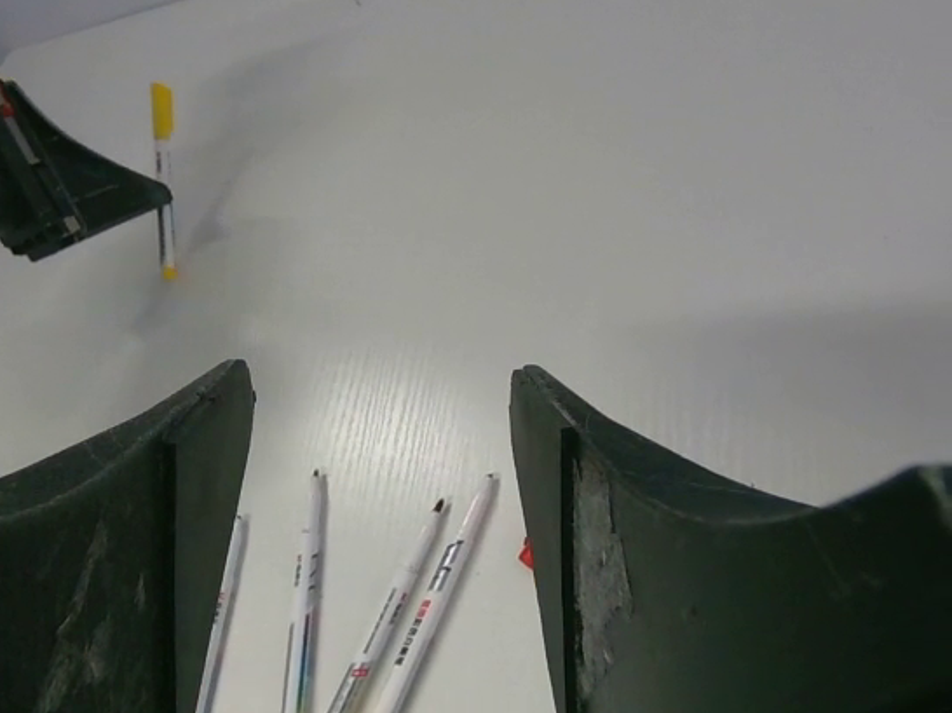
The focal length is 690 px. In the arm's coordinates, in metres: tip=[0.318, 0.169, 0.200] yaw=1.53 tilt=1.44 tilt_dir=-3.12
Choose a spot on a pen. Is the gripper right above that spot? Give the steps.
Pen: at (361, 666)
Going straight down, the gripper lands at: (582, 539)
Error right in the image ≈ -0.102 m
Error up in the image ≈ -0.049 m
Image right, in the arm's axes = (cos(yaw), sin(yaw)) = (cos(1.53), sin(1.53)) = (0.041, 0.999)
Image up, in the arm's axes = (-sin(yaw), cos(yaw)) = (-0.999, 0.041)
Move = error right × image right + error up × image up = -0.102 × (0.041, 0.999) + (-0.049) × (-0.999, 0.041) = (0.045, -0.104) m
Target = tip + move = (0.318, 0.169) + (0.045, -0.104) = (0.363, 0.065) m
Distance to move = √(0.045² + (-0.104)²) = 0.113 m
Lined up (within 0.02 m)? 0.113 ≥ 0.02, so no
